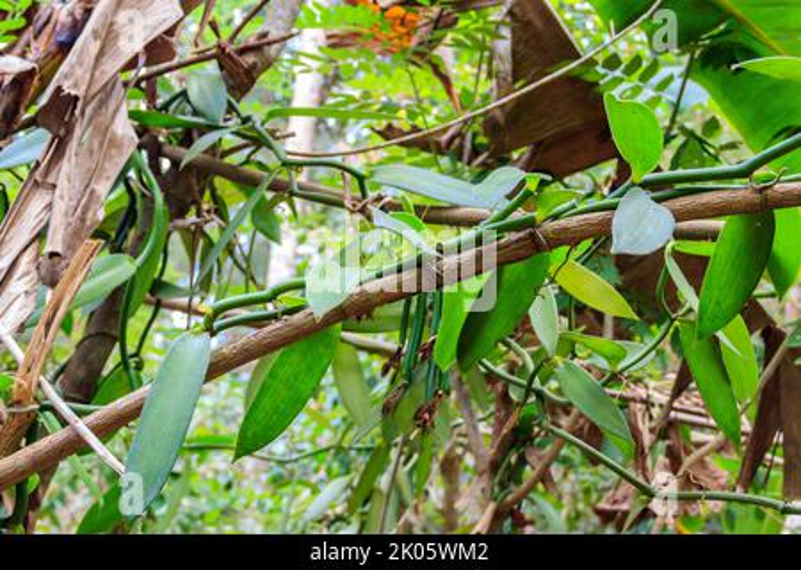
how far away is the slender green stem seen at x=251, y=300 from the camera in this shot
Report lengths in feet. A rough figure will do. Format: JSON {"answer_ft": 4}
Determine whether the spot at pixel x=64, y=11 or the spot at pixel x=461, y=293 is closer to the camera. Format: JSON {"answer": "spot at pixel x=461, y=293"}
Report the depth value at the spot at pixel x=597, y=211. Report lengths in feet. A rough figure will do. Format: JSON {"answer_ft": 4}
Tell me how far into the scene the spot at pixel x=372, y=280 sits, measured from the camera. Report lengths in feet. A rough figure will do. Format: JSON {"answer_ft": 4}
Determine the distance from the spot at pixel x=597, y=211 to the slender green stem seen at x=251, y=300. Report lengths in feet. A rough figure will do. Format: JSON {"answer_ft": 1}
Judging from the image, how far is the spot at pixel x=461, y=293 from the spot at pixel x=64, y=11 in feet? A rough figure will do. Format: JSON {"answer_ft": 2}
